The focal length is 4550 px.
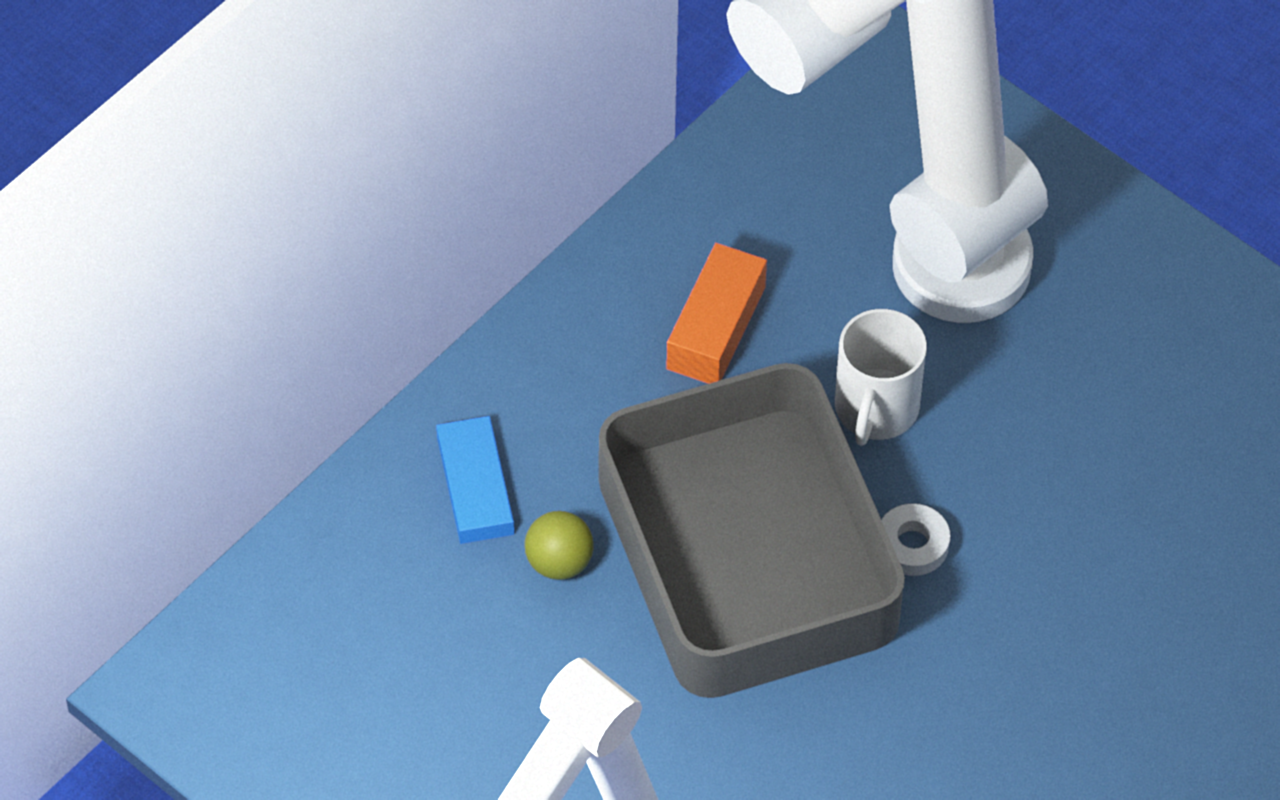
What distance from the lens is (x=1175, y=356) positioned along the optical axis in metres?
4.553

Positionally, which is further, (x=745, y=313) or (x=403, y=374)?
(x=403, y=374)

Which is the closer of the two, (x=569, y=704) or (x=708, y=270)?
(x=569, y=704)

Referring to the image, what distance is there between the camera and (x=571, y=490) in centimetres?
446.1

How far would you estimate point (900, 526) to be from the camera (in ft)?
14.505

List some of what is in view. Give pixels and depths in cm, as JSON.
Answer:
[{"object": "bin", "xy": [749, 530], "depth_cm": 443.5}, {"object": "block", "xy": [475, 480], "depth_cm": 443.5}]

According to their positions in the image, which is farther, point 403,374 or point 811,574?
point 403,374

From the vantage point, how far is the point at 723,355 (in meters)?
4.501

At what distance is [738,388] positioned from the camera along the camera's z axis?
14.595ft

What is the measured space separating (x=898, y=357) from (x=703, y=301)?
201 mm

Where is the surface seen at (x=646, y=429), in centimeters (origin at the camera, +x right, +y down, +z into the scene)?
(0.6, 2.9, 445.3)

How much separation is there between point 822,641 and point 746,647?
83 millimetres

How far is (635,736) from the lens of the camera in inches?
169.83

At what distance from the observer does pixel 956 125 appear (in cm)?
437.3

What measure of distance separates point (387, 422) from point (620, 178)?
0.872 m

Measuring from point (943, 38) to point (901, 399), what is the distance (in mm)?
376

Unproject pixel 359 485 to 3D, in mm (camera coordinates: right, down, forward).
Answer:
(-275, 84, 4463)

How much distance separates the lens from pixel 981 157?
4.412 metres
